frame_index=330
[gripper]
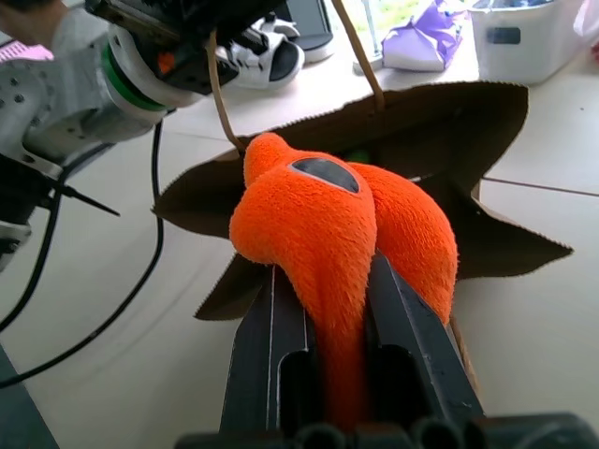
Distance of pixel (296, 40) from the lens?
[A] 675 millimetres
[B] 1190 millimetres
[A]
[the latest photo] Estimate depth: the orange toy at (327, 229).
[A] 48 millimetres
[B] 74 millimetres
[B]
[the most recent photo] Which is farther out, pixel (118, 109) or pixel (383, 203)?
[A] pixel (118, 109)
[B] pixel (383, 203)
[A]
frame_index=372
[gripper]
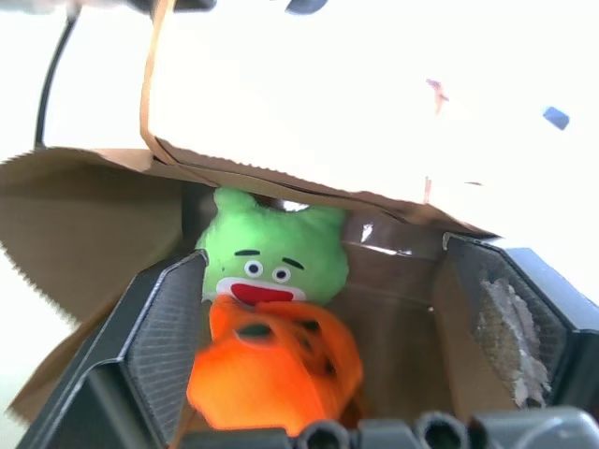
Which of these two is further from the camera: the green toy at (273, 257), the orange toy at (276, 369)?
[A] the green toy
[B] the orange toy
[A]
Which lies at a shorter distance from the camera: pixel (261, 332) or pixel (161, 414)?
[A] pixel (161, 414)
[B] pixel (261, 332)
[A]
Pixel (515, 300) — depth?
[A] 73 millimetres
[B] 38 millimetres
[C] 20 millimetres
[A]
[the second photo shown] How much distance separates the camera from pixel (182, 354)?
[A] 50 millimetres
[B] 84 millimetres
[B]
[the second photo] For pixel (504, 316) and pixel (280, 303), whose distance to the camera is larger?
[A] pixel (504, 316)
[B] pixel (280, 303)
[B]
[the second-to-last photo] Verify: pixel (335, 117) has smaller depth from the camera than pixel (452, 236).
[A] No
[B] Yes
[A]
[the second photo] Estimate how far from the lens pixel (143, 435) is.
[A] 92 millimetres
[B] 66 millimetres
[B]
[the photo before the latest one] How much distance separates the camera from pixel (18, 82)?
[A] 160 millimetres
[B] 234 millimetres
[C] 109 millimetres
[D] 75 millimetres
[B]
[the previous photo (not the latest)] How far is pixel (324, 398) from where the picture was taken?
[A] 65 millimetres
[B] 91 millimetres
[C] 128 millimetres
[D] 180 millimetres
[A]
